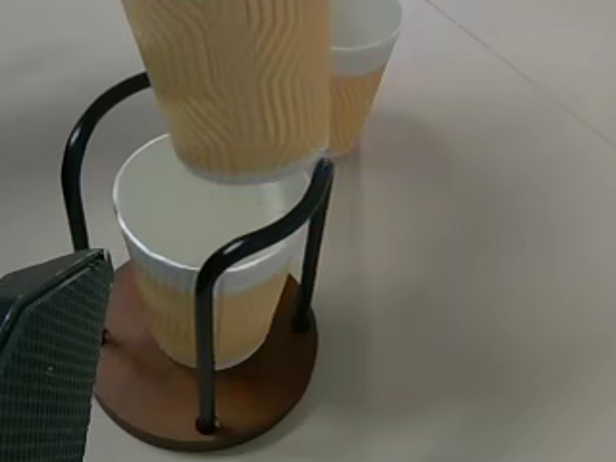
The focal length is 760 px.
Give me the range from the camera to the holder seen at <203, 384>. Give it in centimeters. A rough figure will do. That's 27 centimeters.
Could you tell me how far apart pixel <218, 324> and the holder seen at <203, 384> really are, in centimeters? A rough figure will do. The distance is about 2 centimeters.
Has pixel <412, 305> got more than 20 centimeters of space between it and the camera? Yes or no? yes
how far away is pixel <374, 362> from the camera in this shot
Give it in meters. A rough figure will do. Estimated at 0.34 meters.
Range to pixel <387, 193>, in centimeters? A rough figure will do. Roughly 41 centimeters from the viewpoint.
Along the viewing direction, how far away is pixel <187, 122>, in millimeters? It's about 236 millimeters away.
